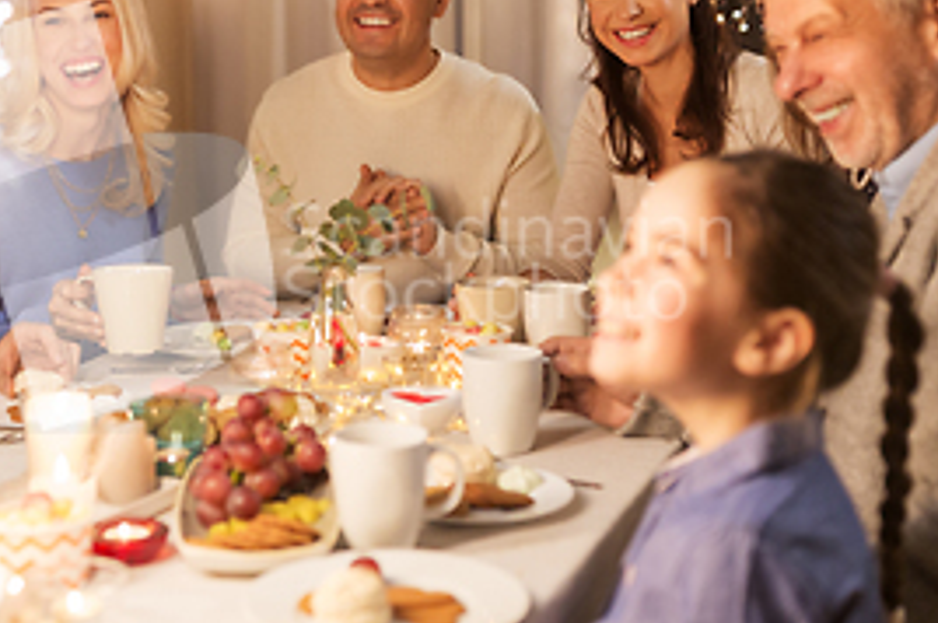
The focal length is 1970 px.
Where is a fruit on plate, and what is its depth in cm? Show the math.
Position in the image: (257, 474)
Opposite edges: (218, 544), (295, 400)
Apparent span = sqrt((295 - 218)**2 + (544 - 400)**2) = 163 px
Actual span ~ 12.6 cm
Distance = focal length * actual span / apparent span = 1970 * 12.6 / 163 = 152.3 cm
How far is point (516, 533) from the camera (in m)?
1.536
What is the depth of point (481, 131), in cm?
300.0
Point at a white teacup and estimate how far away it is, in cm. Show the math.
Position in the image: (386, 484)
Opposite edges: (379, 421), (393, 544)
Apparent span = sqrt((393 - 379)**2 + (544 - 421)**2) = 124 px
Actual span ~ 9.1 cm
Distance = focal length * actual span / apparent span = 1970 * 9.1 / 124 = 144.6 cm
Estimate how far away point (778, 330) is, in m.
1.278
